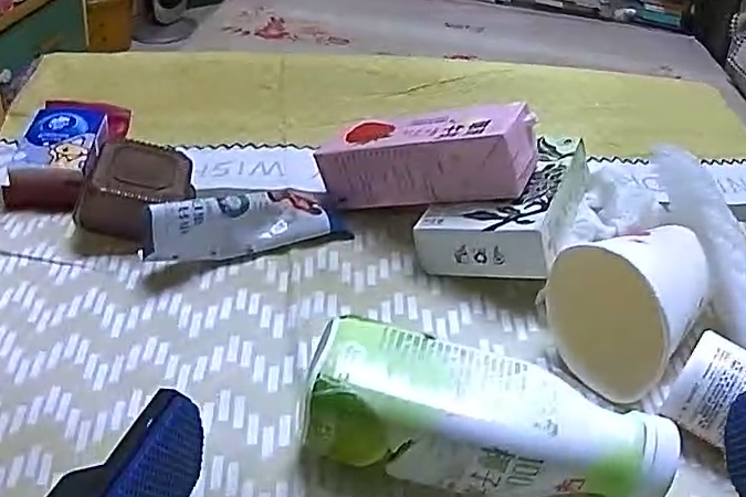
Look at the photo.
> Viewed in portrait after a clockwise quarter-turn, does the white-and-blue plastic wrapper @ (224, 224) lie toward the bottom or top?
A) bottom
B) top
B
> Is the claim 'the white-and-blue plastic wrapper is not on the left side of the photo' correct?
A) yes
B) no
B
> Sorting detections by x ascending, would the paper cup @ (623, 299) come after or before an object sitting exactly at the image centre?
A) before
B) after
B
